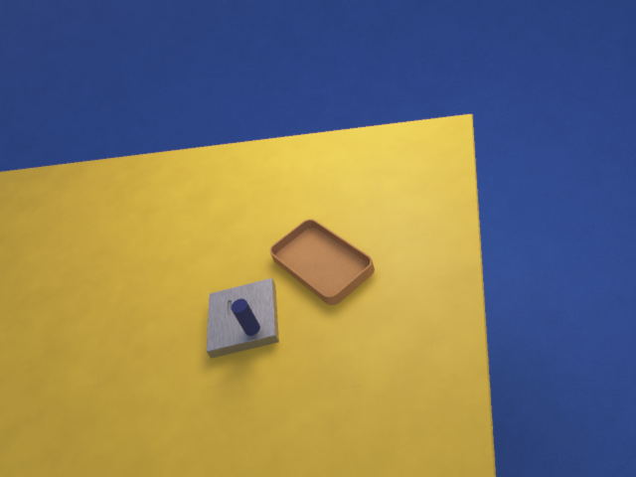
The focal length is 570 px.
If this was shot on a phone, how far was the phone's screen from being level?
46°

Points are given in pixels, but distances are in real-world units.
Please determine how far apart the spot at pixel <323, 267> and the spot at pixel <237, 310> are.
16 centimeters

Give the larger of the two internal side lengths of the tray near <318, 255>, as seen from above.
15 centimeters

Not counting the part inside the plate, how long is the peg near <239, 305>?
5 centimeters

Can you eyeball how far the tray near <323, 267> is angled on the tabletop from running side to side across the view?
50°

